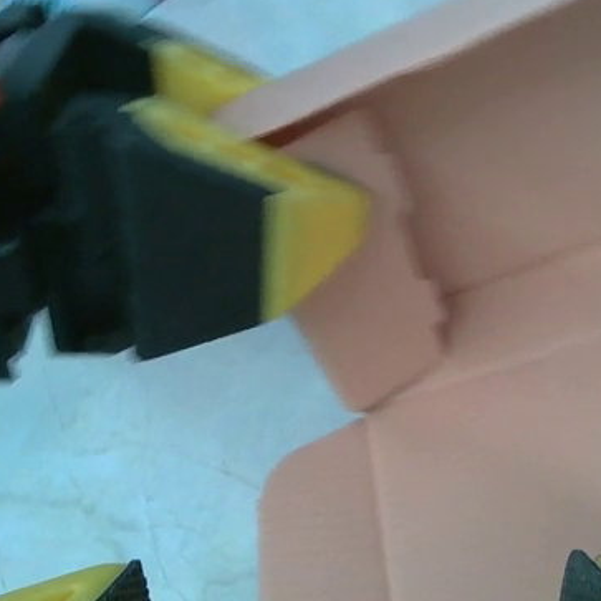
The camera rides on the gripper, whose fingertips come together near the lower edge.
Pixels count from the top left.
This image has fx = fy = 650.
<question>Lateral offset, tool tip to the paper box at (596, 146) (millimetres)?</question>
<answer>78 millimetres right, roughly.</answer>
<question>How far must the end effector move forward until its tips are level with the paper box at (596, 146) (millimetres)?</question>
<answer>About 147 millimetres along the axis.</answer>
